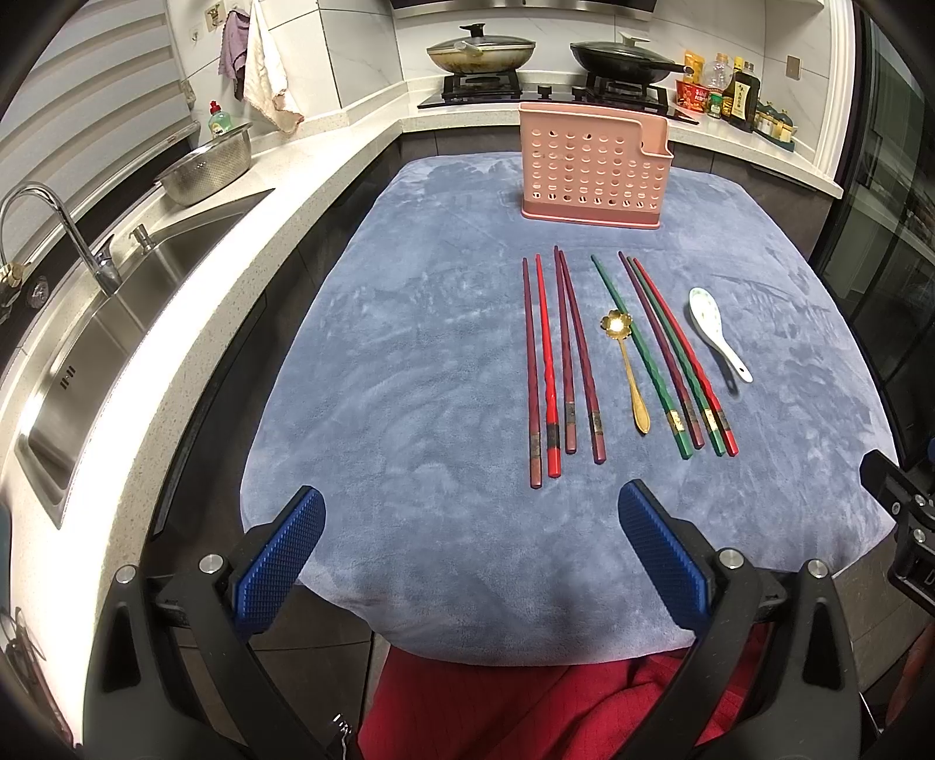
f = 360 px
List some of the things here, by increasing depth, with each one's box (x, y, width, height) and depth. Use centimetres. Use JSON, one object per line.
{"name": "green chopstick", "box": [633, 267, 93, 190], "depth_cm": 22.4}
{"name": "green chopstick", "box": [591, 255, 103, 205], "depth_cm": 23.1}
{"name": "red chopstick", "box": [620, 254, 84, 195], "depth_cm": 23.3}
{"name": "red chopstick", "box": [559, 249, 48, 215], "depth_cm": 23.5}
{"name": "red chopstick", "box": [522, 258, 20, 231], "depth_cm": 24.1}
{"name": "red chopstick", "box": [536, 253, 25, 225], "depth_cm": 24.9}
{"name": "white ceramic spoon", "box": [689, 288, 64, 95], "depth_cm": 29.4}
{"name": "gold flower spoon", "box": [601, 310, 49, 124], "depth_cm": 29.7}
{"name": "pink plastic basket", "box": [520, 101, 153, 128], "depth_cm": 34.7}
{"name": "metal colander", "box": [157, 122, 95, 84], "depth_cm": 52.4}
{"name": "black gas stove", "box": [418, 71, 280, 54], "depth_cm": 80.5}

